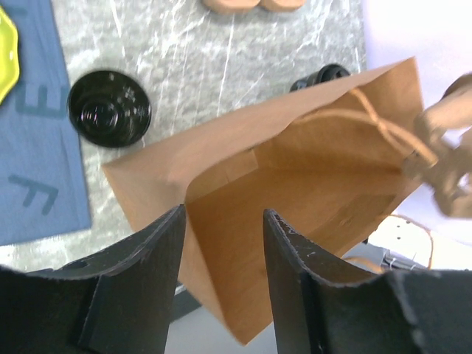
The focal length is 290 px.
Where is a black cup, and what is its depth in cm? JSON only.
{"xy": [108, 106], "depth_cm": 40.0}
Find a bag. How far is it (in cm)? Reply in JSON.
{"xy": [304, 154], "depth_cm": 42.9}
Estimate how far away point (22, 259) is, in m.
0.371
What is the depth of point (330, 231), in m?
0.272
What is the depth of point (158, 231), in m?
0.106
